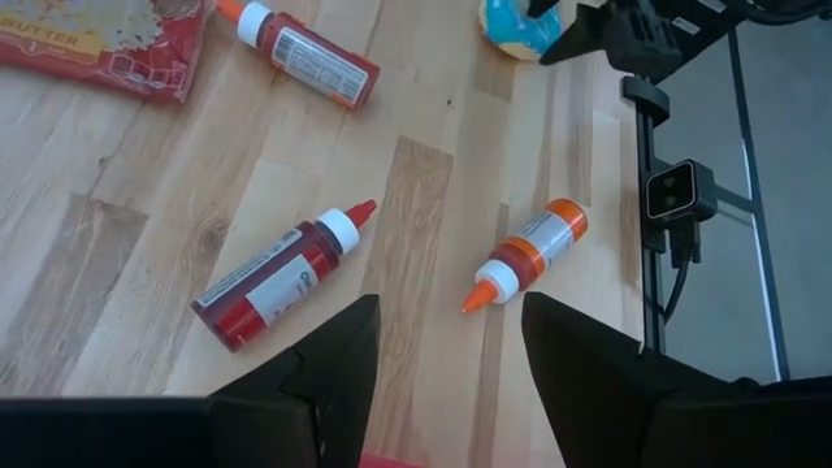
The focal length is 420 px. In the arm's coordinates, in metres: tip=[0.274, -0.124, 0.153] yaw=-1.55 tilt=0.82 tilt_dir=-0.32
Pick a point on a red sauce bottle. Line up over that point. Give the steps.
Red sauce bottle: pixel (241, 306)
Going straight down, the gripper lands at: (344, 375)
Gap right in the image ≈ -0.061 m
Gap up in the image ≈ 0.028 m
Image right, in the arm's axes = (cos(yaw), sin(yaw)) = (cos(-1.55), sin(-1.55)) = (0.021, -1.000)
Image up, in the arm's axes = (-sin(yaw), cos(yaw)) = (1.000, 0.021)
Move = gap right · image right + gap up · image up = -0.061 · (0.021, -1.000) + 0.028 · (1.000, 0.021) = (0.027, 0.062) m
New position = tip + move = (0.274, -0.124) + (0.027, 0.062) = (0.301, -0.062) m
Length of the move = √(0.027² + 0.062²) = 0.068 m
Already lined up (within 0.02 m)? 0.068 ≥ 0.02, so no
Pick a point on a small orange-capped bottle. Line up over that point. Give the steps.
Small orange-capped bottle: pixel (524, 255)
Going straight down, the gripper lands at: (344, 375)
Gap right in the image ≈ 0.111 m
Gap up in the image ≈ 0.078 m
Image right, in the arm's axes = (cos(yaw), sin(yaw)) = (cos(-1.55), sin(-1.55)) = (0.021, -1.000)
Image up, in the arm's axes = (-sin(yaw), cos(yaw)) = (1.000, 0.021)
Move = gap right · image right + gap up · image up = 0.111 · (0.021, -1.000) + 0.078 · (1.000, 0.021) = (0.080, -0.109) m
New position = tip + move = (0.274, -0.124) + (0.080, -0.109) = (0.354, -0.233) m
Length of the move = √(0.080² + (-0.109)²) = 0.135 m
Already lined up (within 0.02 m)? 0.135 ≥ 0.02, so no
